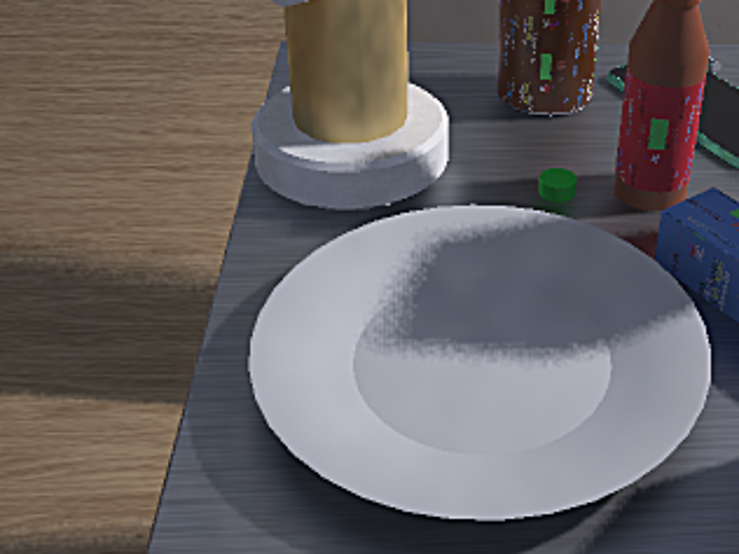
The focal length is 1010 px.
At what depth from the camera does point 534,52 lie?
702mm

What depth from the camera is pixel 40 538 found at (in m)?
1.270

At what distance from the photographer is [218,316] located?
0.574m

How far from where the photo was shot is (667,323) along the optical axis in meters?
0.527

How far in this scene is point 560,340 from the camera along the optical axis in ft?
1.766

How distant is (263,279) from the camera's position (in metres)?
0.598

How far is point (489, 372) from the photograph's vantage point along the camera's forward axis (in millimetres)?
522

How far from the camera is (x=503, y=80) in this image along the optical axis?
73.7 cm
